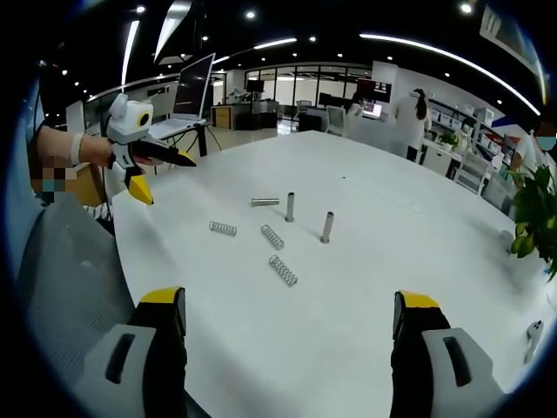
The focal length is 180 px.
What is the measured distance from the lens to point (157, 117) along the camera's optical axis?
4.284 m

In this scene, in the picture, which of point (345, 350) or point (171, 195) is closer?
point (345, 350)

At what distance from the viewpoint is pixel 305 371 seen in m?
0.142

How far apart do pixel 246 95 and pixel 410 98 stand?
4.475 metres

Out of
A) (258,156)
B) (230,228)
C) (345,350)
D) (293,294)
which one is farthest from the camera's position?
(258,156)

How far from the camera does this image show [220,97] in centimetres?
499.3

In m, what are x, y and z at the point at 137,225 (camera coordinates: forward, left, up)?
(0.305, 0.320, -0.028)

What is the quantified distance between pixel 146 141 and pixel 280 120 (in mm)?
5672

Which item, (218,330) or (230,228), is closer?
(218,330)

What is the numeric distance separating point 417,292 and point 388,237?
0.132 metres

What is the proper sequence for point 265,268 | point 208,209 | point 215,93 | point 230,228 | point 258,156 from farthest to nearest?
point 215,93
point 258,156
point 208,209
point 230,228
point 265,268

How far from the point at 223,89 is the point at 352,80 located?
13.914 ft

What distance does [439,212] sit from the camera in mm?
417

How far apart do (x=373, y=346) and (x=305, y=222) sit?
247mm

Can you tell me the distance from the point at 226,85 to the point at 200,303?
23.022 ft

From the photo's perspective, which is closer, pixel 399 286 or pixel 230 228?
pixel 399 286

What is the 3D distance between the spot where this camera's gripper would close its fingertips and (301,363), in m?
0.105

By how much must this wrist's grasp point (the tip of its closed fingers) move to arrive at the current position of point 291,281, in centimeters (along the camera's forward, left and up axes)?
(10.9, -0.4, -3.0)

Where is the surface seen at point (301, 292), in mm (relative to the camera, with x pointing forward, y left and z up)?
(230, -21, -105)

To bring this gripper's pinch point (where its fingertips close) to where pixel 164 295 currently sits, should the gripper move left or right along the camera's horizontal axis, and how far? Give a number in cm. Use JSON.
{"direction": "left", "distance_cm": 7.3}

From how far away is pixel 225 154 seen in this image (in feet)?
2.186

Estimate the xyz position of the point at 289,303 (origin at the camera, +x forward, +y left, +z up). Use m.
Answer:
(0.215, -0.005, -0.115)

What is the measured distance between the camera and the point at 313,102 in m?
5.098

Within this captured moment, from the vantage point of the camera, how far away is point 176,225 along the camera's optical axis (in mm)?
319

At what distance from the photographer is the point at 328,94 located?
4532mm

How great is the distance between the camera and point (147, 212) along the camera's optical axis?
0.346 m

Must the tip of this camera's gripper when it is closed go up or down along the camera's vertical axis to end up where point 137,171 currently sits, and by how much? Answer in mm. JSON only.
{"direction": "up", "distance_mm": 119}
